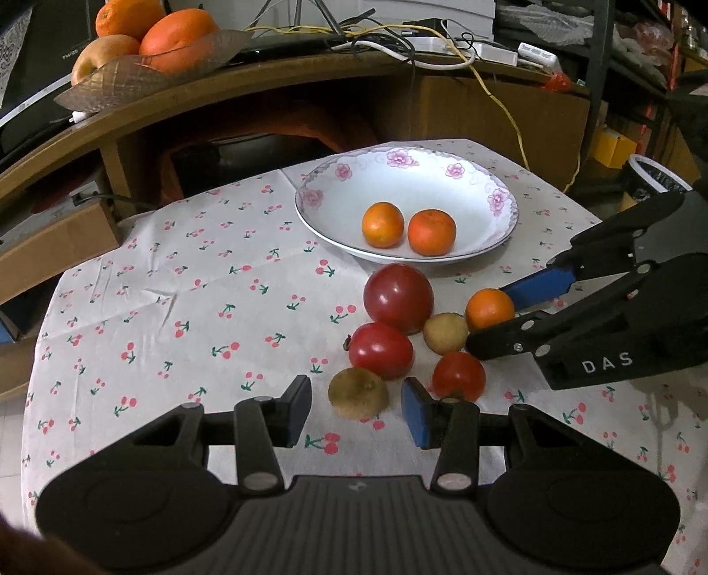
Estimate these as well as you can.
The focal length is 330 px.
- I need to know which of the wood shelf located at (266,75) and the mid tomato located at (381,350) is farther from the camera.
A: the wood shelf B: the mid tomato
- A: the wood shelf
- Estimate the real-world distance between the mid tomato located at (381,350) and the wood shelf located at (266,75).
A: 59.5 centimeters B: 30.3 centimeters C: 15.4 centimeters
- B: 30.3 centimeters
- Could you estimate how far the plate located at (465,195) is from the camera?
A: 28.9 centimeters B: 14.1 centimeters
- A: 28.9 centimeters
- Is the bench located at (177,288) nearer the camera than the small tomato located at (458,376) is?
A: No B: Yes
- A: No
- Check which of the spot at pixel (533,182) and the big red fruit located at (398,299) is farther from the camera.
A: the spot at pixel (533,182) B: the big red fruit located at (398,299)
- A: the spot at pixel (533,182)
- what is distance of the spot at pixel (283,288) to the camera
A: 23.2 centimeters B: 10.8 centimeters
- A: 23.2 centimeters
